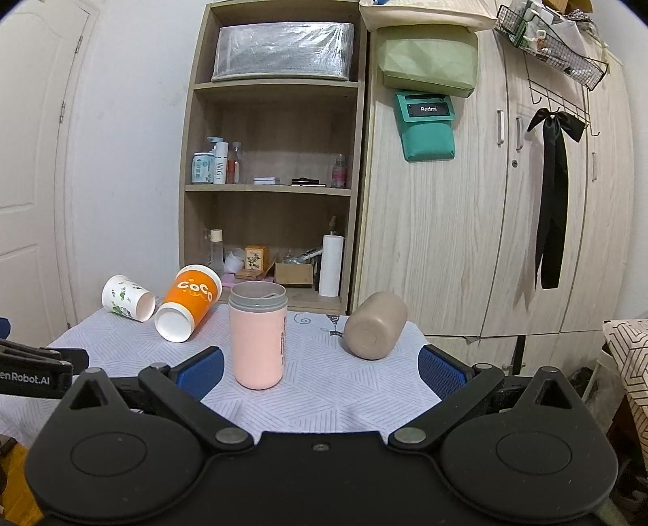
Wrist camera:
Tell me which of point (302, 146) and the orange cup seen at (189, 302) sits nearer to the lens. -> orange cup seen at (189, 302)
Is the beige cup seen at (375, 326) at a shallower depth than point (246, 165)? -> yes
Checking: how far is the pink tumbler seen at (258, 334) from my camera right now (cm)? Just the number. -> 29.5
From the camera, how far is point (308, 417) (cm)? Just the number. -> 28.6
